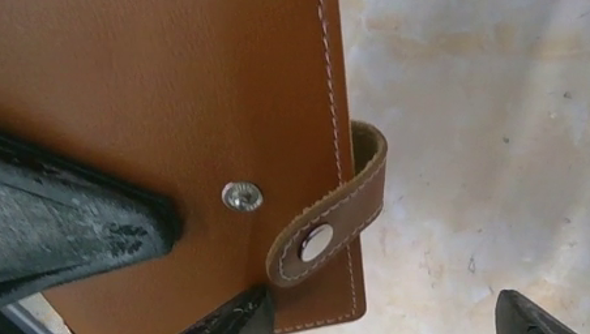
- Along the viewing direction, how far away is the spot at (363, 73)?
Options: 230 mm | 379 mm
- 230 mm
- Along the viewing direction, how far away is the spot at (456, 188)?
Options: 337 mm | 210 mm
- 210 mm
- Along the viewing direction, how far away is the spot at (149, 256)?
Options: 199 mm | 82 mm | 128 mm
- 128 mm
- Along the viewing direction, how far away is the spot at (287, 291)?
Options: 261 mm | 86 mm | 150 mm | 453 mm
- 150 mm
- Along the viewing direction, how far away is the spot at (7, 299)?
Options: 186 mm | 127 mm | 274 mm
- 127 mm
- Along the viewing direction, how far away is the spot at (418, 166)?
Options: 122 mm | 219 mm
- 219 mm
